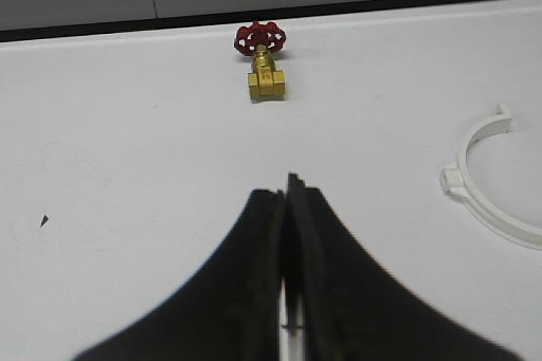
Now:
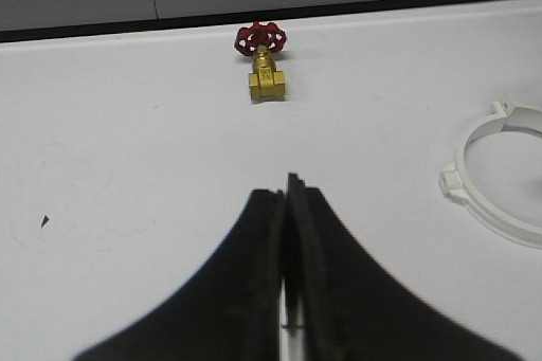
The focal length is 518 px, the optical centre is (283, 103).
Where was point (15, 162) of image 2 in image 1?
[14, 162]
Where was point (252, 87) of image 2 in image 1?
[251, 86]
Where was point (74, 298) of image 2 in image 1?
[74, 297]
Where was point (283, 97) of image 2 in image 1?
[282, 97]
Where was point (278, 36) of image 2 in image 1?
[278, 36]
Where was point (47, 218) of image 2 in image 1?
[46, 218]
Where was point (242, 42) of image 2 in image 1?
[242, 42]
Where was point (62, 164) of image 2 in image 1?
[62, 164]
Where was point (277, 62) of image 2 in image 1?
[277, 62]
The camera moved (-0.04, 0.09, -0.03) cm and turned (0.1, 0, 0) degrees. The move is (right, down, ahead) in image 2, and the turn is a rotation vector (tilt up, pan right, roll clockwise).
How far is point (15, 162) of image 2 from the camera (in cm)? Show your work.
In image 1: (14, 162)
Lens distortion: small
Without the rotation = (14, 162) rotated by (-0.1, 0, 0) degrees = (14, 163)
Shift in x = 14 - 15 = -1 px, too small to triangulate
Estimated depth: about 45.0 cm
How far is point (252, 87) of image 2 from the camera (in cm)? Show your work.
In image 1: (251, 86)
Lens distortion: small
Without the rotation = (251, 86) rotated by (-0.1, 0, 0) degrees = (251, 87)
Shift in x = 251 - 252 = -1 px, too small to triangulate
Estimated depth: about 48.5 cm
